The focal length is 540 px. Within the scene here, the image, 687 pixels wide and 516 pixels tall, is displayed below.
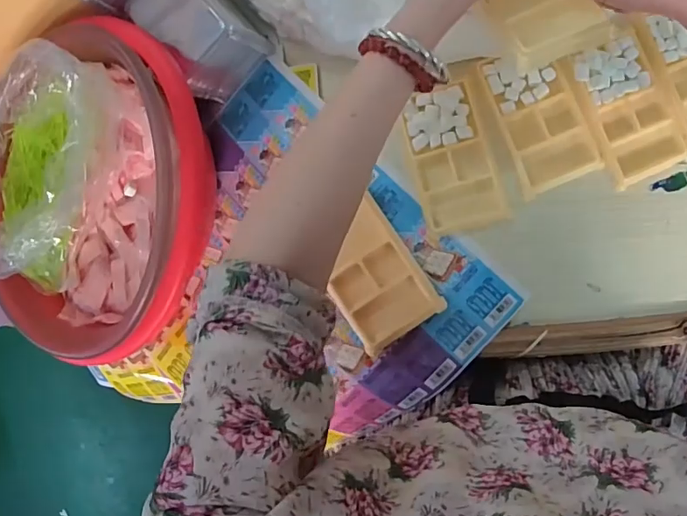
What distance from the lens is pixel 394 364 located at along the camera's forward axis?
487 mm

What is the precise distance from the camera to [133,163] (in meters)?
0.468

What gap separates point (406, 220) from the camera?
19.37 inches

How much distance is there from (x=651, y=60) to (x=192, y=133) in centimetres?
41.3

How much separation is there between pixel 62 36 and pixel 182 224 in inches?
8.87

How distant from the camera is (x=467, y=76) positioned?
457mm

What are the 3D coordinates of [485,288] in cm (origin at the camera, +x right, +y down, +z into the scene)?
(12.7, 2.9, 47.6)

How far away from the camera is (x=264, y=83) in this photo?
0.517 meters

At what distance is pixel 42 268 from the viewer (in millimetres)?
473

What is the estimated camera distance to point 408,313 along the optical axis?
0.463 metres

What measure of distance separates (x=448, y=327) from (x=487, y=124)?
187 millimetres

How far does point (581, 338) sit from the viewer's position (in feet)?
1.448

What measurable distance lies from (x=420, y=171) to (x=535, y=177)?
0.105 metres

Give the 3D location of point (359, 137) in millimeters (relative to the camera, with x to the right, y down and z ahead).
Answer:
(9, -72, 318)

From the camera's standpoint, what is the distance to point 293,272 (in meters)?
0.316

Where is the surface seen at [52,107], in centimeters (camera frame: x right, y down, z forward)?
(-27.7, -12.3, 43.1)
